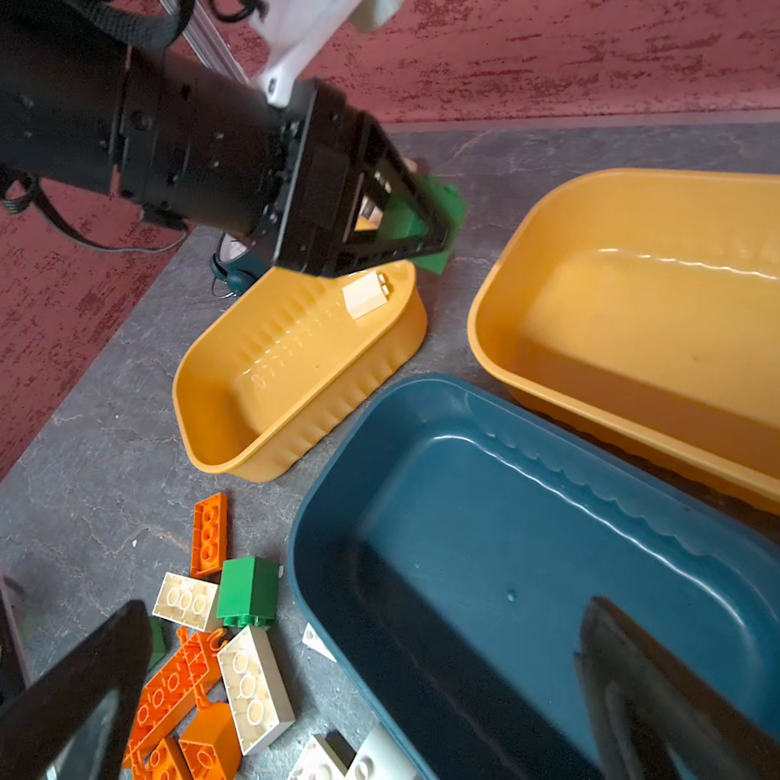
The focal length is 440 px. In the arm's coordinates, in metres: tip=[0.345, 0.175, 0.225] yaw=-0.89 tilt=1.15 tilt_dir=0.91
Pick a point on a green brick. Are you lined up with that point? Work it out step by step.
Green brick: at (249, 575)
Where the gripper would land if lowered straight down: (528, 690)
Gap right in the picture ~ -0.183 m
Gap up in the picture ~ 0.070 m
Picture right, in the arm's axes = (cos(yaw), sin(yaw)) = (cos(-0.89), sin(-0.89)) = (0.629, -0.777)
Picture up, in the arm's axes = (-sin(yaw), cos(yaw)) = (0.777, 0.629)
Move = gap right * picture right + gap up * picture up = -0.183 * (0.629, -0.777) + 0.070 * (0.777, 0.629) = (-0.061, 0.186) m
Target = tip + move = (0.345, 0.175) + (-0.061, 0.186) = (0.284, 0.361) m
Length of the move = sqrt((-0.061)**2 + 0.186**2) = 0.196 m
Lined up (within 0.02 m)? 0.196 >= 0.02, so no
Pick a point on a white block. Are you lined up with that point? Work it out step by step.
White block: at (258, 700)
Where the gripper would land if lowered straight down: (528, 690)
Gap right in the picture ~ -0.174 m
Gap up in the picture ~ -0.003 m
Picture right, in the arm's axes = (cos(yaw), sin(yaw)) = (cos(-0.89), sin(-0.89)) = (0.629, -0.777)
Picture up, in the arm's axes = (-sin(yaw), cos(yaw)) = (0.777, 0.629)
Move = gap right * picture right + gap up * picture up = -0.174 * (0.629, -0.777) + (-0.003) * (0.777, 0.629) = (-0.112, 0.133) m
Target = tip + move = (0.345, 0.175) + (-0.112, 0.133) = (0.233, 0.308) m
Length of the move = sqrt((-0.112)**2 + 0.133**2) = 0.174 m
Lined up (within 0.02 m)? 0.174 >= 0.02, so no
